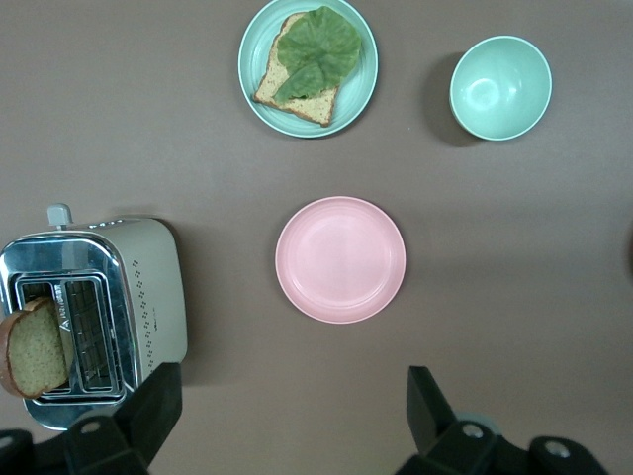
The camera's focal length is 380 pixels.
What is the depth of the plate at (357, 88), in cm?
54.4
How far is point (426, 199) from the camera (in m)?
0.592
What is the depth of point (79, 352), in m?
0.472
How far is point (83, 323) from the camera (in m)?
0.468
